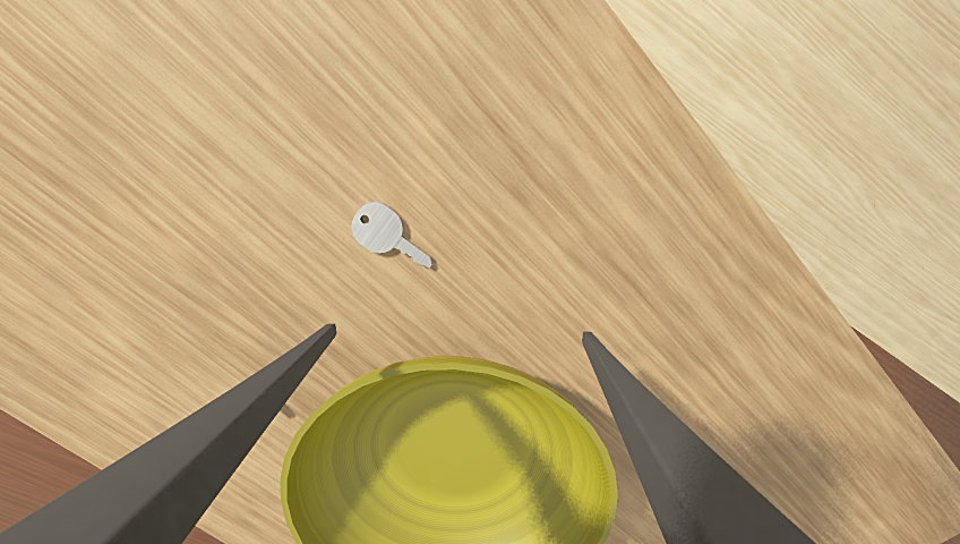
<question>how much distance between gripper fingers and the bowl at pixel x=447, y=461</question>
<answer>11.2 cm</answer>
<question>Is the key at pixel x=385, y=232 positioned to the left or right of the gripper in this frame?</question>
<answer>Left</answer>
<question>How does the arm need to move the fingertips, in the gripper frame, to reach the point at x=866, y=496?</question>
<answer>23.8 cm right, 13.4 cm down, 5.2 cm forward</answer>
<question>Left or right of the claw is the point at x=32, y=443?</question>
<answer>Left</answer>
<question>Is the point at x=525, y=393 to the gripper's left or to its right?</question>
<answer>Right</answer>
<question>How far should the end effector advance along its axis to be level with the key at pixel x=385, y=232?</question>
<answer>4.3 cm</answer>
